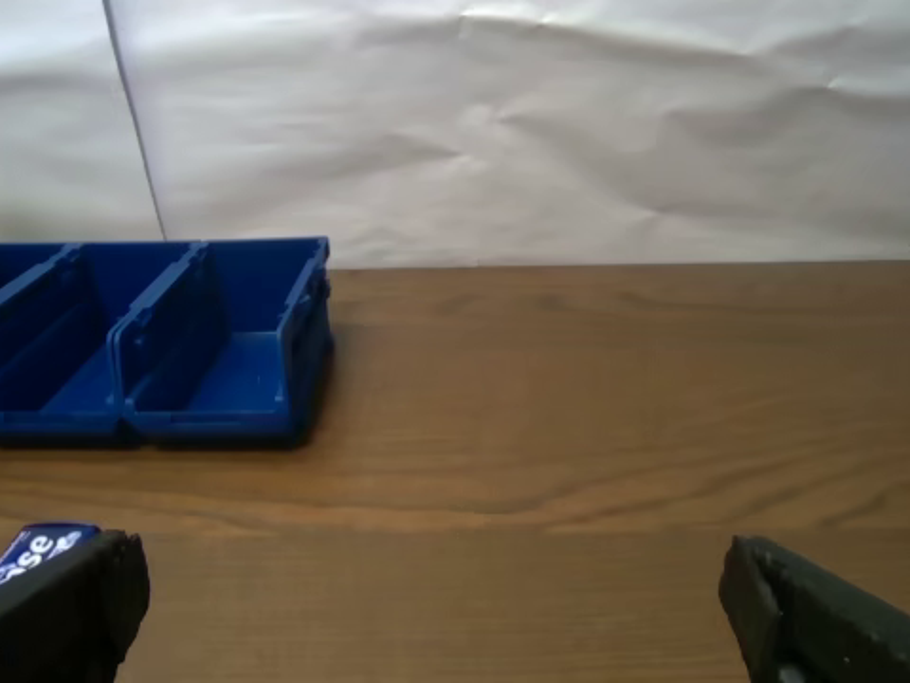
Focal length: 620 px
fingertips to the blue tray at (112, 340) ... 12.3 in.
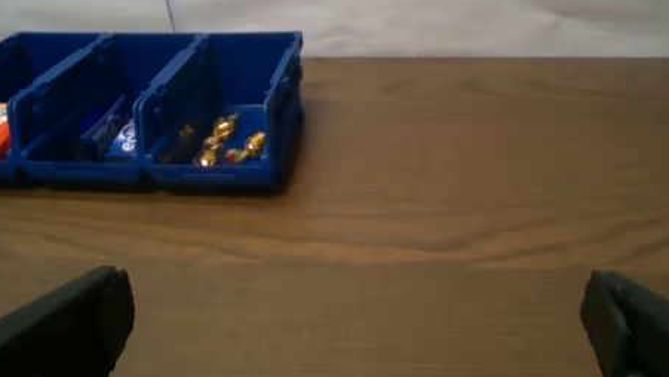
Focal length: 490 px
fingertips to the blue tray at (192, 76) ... 14.2 in.
